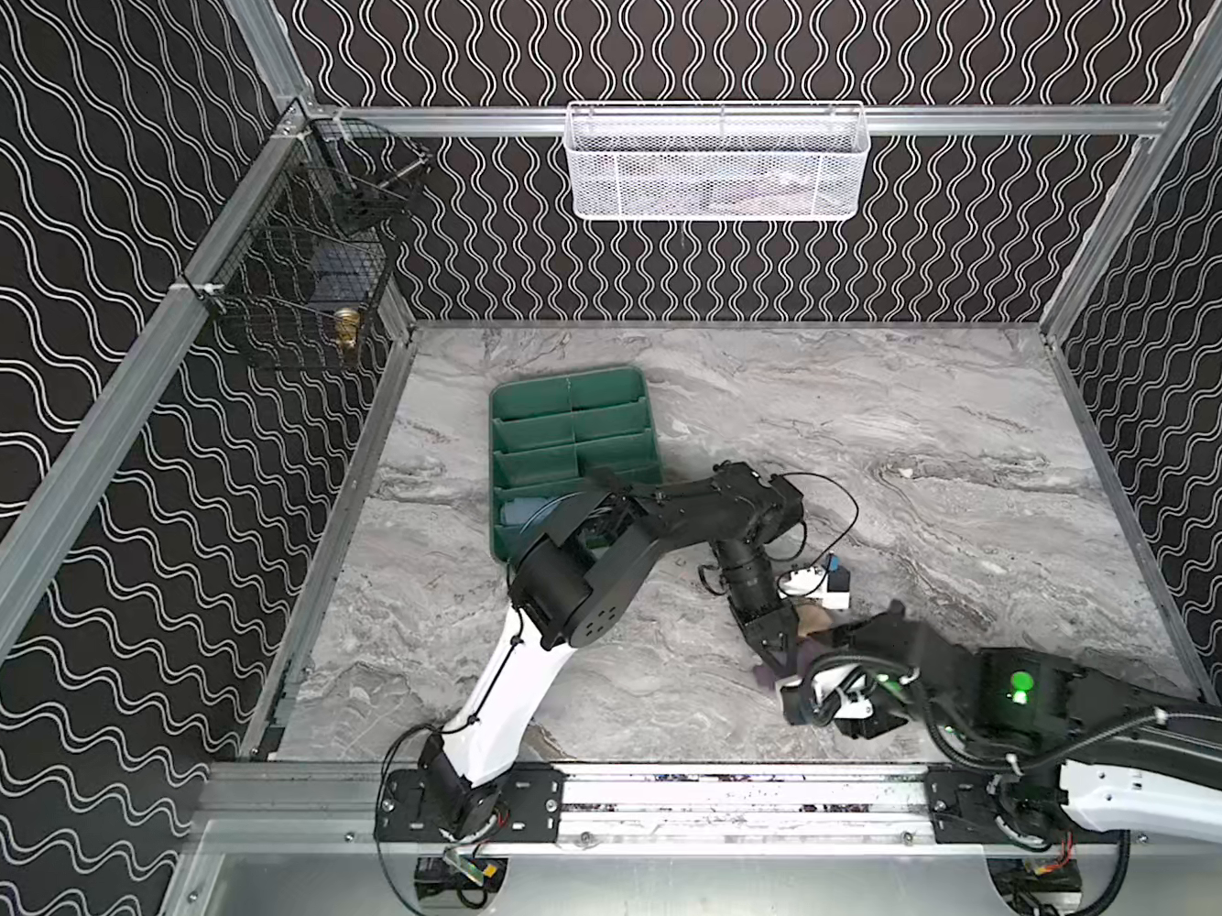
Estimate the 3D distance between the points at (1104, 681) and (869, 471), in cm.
51.5
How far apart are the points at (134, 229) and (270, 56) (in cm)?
33.0
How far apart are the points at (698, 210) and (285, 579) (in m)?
0.755
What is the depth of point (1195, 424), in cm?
91.4
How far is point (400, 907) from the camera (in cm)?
70.2
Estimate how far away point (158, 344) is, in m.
0.663
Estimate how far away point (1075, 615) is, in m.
0.902
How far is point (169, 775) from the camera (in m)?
0.719
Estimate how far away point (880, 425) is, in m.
1.103
